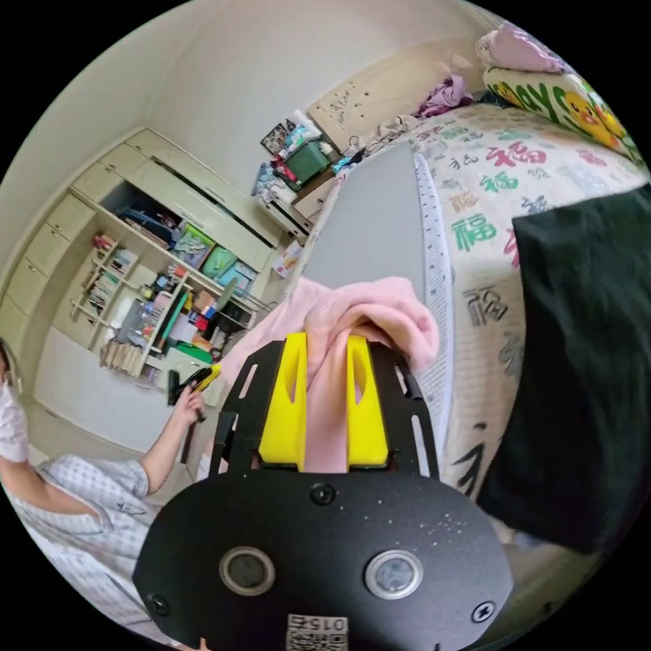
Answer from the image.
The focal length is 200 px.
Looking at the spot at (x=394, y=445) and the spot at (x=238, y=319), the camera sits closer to the spot at (x=394, y=445).
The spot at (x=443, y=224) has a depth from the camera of 0.45m.
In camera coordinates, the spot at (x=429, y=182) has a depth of 0.56m.
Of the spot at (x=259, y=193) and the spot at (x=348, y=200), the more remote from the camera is the spot at (x=259, y=193).
